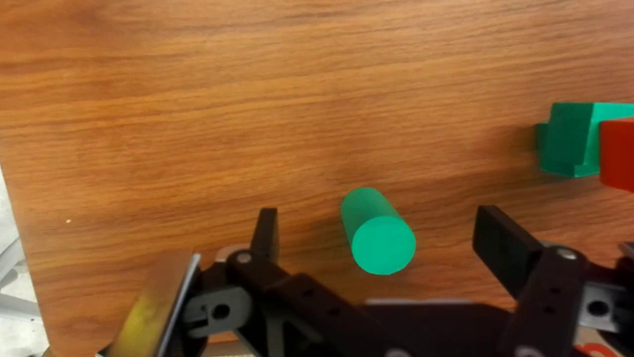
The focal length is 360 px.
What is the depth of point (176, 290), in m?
0.097
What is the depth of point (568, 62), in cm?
21.2
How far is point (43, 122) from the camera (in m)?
0.217
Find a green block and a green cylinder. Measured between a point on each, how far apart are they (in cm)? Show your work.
Green block: at (571, 148), depth ≈ 17.1 cm
Green cylinder: at (382, 238), depth ≈ 17.4 cm
Difference across the image ≈ 9.8 cm
Depth difference = 17.4 − 17.1 = 0.3 cm
Total distance = √(difference across the image² + depth difference²) = √(9.8² + 0.3²) = 9.8 cm
